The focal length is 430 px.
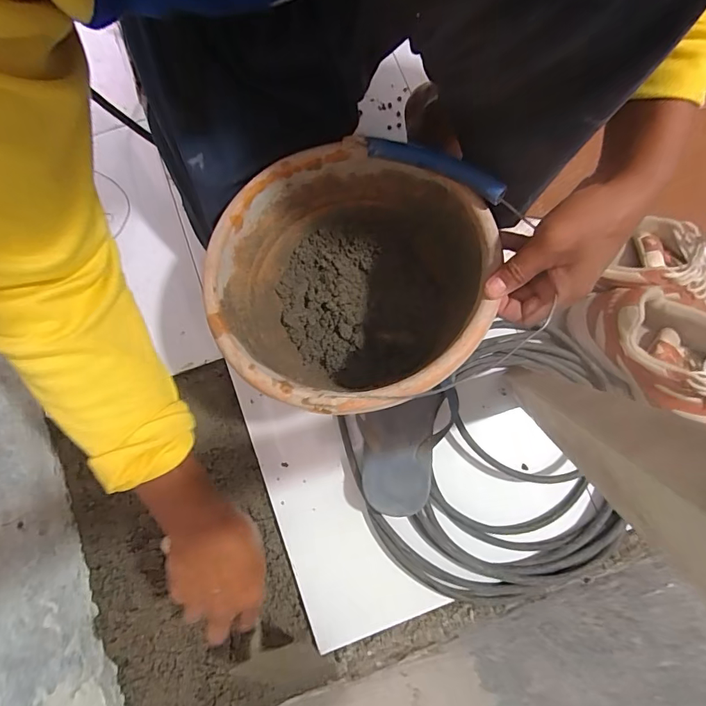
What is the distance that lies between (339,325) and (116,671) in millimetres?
523

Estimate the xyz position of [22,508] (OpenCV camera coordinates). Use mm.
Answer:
(-380, 180, 496)

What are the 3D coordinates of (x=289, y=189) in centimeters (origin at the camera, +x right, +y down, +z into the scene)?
(-6.7, -17.4, 46.0)

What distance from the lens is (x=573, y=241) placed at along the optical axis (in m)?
0.328

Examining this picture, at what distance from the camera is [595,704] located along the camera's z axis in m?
0.367

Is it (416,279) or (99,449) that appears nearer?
(99,449)

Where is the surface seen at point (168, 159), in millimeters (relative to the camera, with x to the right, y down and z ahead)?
(-204, -214, 476)

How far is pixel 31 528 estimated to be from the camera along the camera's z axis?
499 millimetres

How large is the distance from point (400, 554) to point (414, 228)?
417 millimetres

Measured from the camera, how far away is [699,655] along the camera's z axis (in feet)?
1.236

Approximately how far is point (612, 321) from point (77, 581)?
2.401 feet

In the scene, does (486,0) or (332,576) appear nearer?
(486,0)

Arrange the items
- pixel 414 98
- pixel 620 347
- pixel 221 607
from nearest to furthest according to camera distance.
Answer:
pixel 221 607 < pixel 620 347 < pixel 414 98

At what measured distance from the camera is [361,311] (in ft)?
1.902

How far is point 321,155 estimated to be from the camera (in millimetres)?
434

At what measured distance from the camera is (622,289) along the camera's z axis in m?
0.535

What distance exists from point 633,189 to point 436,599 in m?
0.498

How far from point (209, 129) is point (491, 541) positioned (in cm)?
58.9

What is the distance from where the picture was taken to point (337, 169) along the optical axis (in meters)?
0.447

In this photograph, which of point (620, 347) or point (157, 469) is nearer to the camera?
point (157, 469)

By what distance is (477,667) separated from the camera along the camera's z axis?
475 millimetres

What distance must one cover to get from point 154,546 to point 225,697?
7.97 inches

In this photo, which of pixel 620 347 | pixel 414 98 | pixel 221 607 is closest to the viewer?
pixel 221 607
